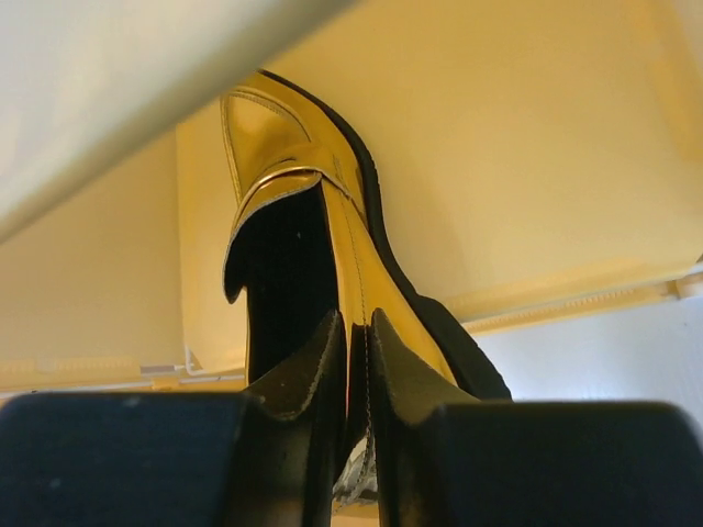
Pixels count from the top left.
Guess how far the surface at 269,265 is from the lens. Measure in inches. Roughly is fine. Approximately 8 in.
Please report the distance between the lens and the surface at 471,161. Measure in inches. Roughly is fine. Approximately 9 in.
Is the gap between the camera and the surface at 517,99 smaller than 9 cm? No.
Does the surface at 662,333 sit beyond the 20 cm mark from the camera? Yes.
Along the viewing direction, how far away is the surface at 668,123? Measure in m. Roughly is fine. Approximately 0.18 m.
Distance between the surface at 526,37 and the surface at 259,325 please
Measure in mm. Approximately 197 mm.
